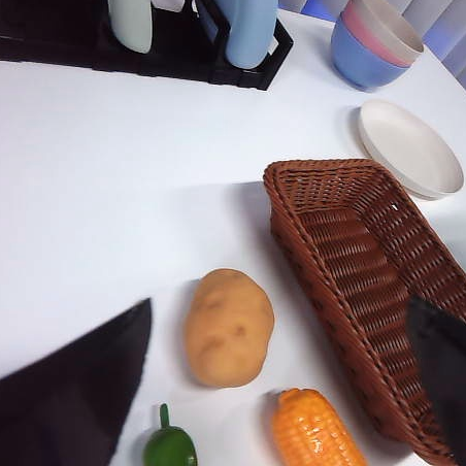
Question: Suppose each object is pasted where the other one was. Is the tan potato now to the left or right of the corn?
Answer: right

Question: Sorting by position in the frame with the lowest in the image listed first, which of the tan potato or the corn comes first?
Answer: the corn

Question: If the image were flipped vertically, which would be further left, the tan potato or the corn?
Answer: the tan potato

